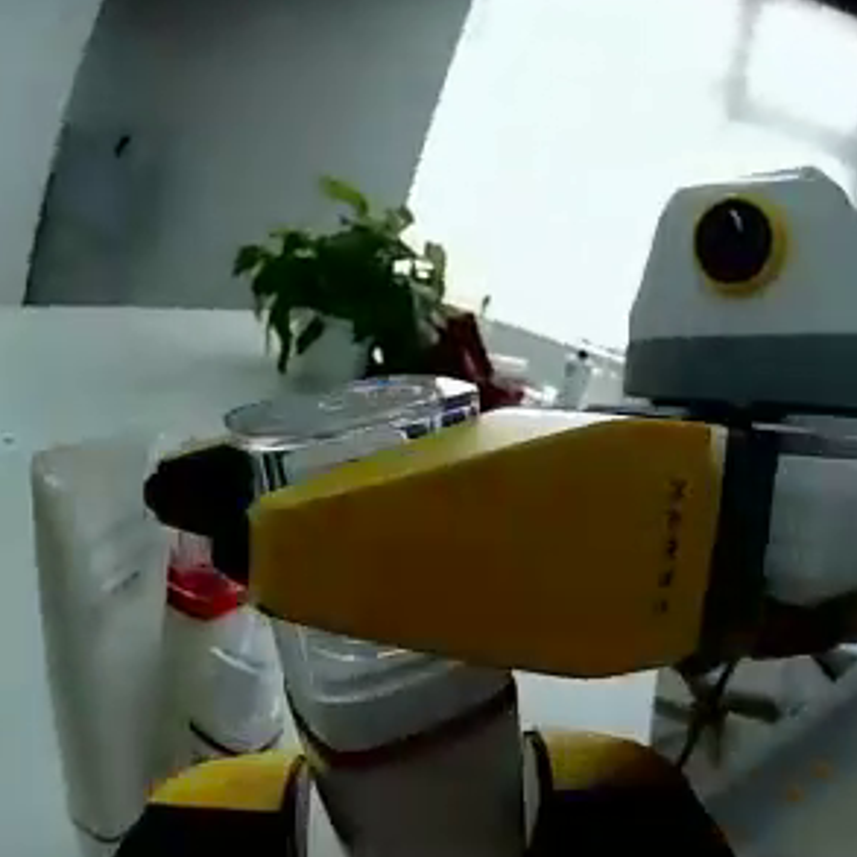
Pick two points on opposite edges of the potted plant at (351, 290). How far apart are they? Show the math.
Real span ≈ 27.3 cm
Edges: (280, 352), (406, 244)
Span in the image = √((406 - 280)² + (352 - 244)²) = 166 px
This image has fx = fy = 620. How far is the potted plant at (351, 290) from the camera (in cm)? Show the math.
Distance from the camera = focal length · real span / span in the image = 620 · 27.3 / 166 = 102.0 cm
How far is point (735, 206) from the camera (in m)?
0.14
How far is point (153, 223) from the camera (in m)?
2.75
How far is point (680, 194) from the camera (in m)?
0.15
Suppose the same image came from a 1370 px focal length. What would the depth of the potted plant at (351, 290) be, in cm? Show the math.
Distance from the camera = focal length · real span / span in the image = 1370 · 27.3 / 166 = 225.3 cm
